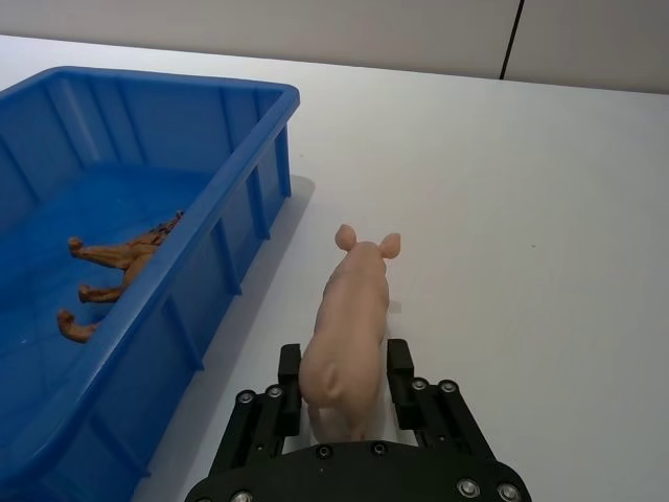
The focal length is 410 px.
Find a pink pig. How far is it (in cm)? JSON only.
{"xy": [351, 335], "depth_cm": 15.6}
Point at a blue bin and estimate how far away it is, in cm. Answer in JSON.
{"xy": [158, 81], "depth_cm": 26.6}
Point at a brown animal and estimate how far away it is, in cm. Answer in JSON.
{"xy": [130, 255], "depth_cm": 20.5}
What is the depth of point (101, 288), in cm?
20.7
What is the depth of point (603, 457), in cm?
16.6
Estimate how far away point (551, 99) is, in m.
0.42
